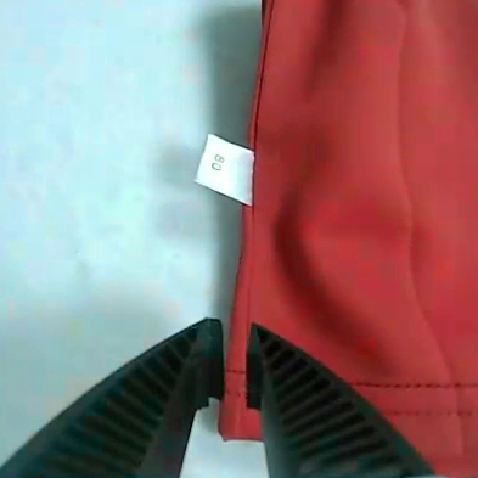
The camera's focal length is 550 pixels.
Width across the small white label, please. Measure in cm. Use a full sentence.
The small white label is roughly 1.5 centimeters across.
Any idea how far the red shirt at pixel (437, 211) is from the small white label at pixel (224, 169) (cm)? Use a full sentence.
The distance of the red shirt from the small white label is about 6.4 centimeters.
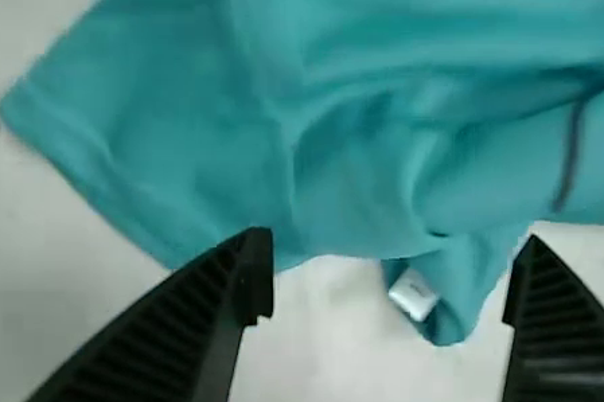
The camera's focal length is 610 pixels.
Width across the small white tag, please. Measure in cm. Use a full sentence.
The small white tag is roughly 1.9 centimeters across.
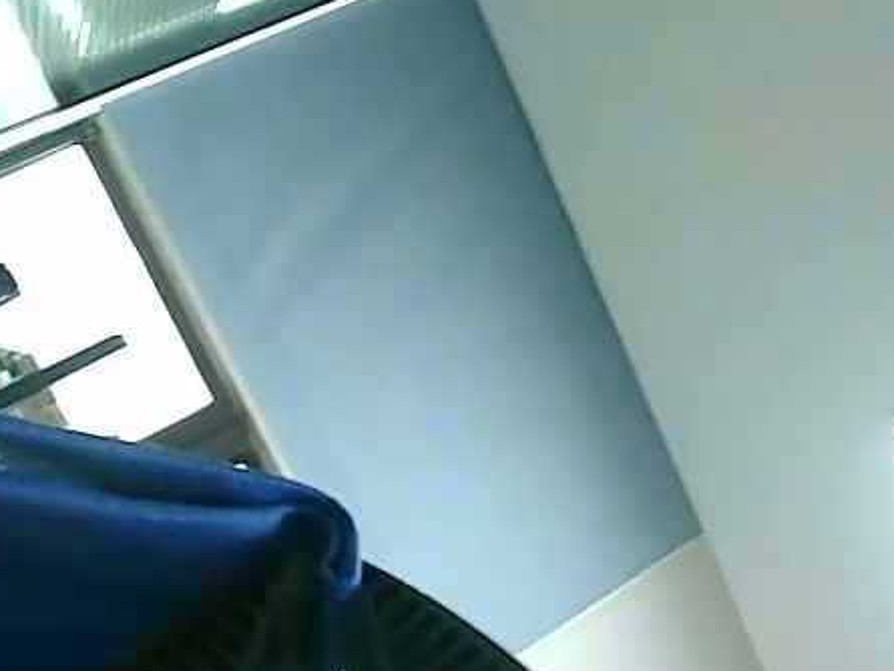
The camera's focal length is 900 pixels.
Width across the pale blue wall panel, please. Measure in cm. Use a full sentence.
The pale blue wall panel is roughly 103.4 centimeters across.
